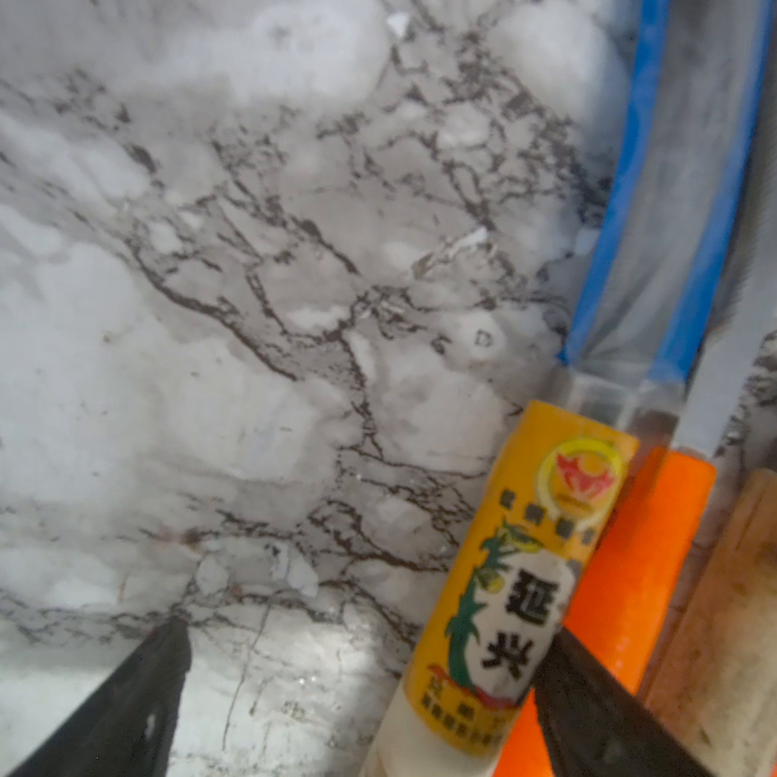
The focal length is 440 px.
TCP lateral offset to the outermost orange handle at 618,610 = Right: 0.06m.
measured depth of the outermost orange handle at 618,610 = 0.10m.
